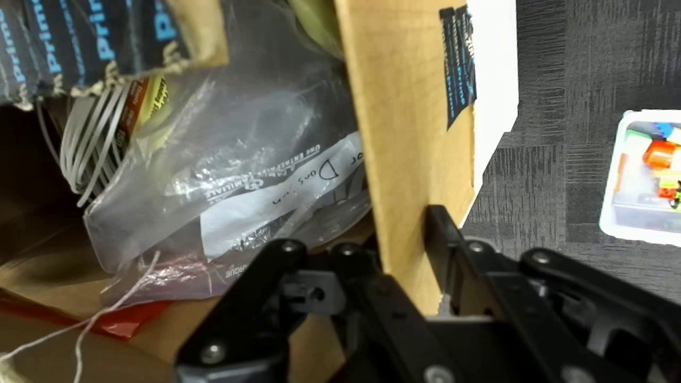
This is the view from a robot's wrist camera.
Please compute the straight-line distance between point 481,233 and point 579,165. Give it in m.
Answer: 0.370 meters.
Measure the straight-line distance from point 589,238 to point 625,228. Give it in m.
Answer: 0.163 meters.
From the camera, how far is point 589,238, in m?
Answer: 1.186 meters.
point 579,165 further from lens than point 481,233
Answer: No.
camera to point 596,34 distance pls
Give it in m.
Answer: 0.993 meters.
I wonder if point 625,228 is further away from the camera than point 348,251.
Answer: Yes.
